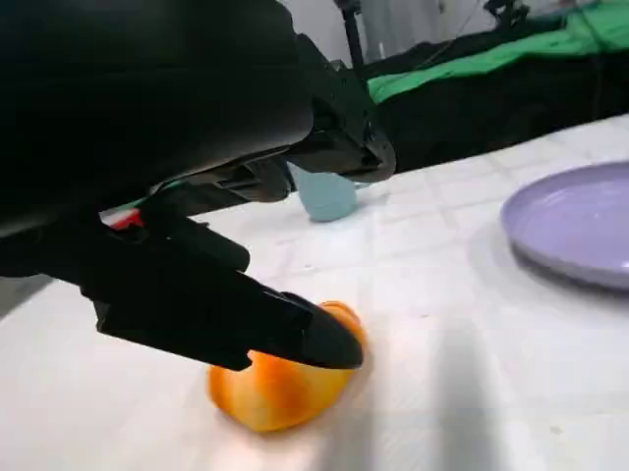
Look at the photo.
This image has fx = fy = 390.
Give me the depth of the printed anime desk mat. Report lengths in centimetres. This photo doesn't show any printed anime desk mat.
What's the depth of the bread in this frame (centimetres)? That's 22.7 centimetres.
